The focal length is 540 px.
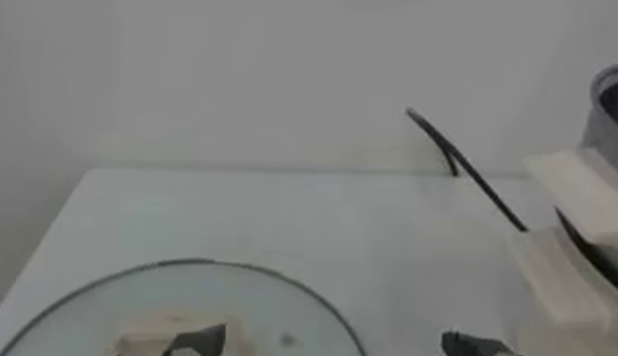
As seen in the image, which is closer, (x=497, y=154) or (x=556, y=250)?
(x=556, y=250)

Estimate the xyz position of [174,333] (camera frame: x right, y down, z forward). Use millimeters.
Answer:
(-89, 103, 350)

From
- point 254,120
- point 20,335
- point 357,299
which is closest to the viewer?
point 20,335

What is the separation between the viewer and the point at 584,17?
23.17 inches

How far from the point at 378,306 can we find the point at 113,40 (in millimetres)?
390

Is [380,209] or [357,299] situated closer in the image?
[357,299]

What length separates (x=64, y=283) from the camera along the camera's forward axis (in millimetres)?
469

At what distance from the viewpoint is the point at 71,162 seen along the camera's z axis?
0.646 m

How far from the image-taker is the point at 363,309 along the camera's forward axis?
0.468 m

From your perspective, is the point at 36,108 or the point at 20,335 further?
the point at 36,108

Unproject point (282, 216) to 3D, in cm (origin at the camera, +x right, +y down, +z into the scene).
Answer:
(-2.9, 4.2, 58.0)

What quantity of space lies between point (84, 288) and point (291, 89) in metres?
0.306

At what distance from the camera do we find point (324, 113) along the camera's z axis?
0.632 metres

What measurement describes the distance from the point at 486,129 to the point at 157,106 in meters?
0.388

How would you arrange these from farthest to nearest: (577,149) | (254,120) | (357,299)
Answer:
(254,120), (357,299), (577,149)

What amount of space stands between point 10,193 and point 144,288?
310 millimetres

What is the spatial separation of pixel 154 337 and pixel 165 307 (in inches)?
3.80

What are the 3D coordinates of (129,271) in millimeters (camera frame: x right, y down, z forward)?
(-162, 85, 481)

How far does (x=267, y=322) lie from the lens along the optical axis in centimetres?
43.8

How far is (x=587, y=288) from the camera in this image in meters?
0.304

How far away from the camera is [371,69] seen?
23.92 inches

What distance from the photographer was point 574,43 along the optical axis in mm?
603

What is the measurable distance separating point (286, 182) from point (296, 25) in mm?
177
